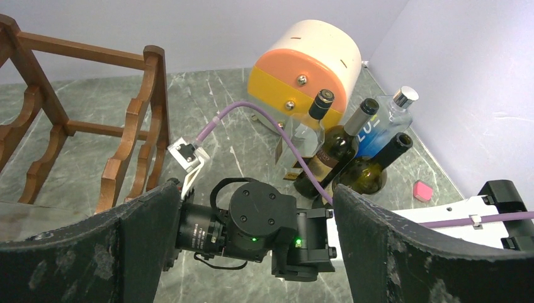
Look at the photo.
Query: Estimate how far the wine bottle @ <303, 126> sits to the left or right of the gripper tips. Use centimeters. Use a full sentence.
Result: For the fingers to line up with the wine bottle @ <303, 126>, the hand should shift 7.0 centimetres to the right.
Query: left shift needed to align gripper with the black cap @ <323, 100>?
Result: No.
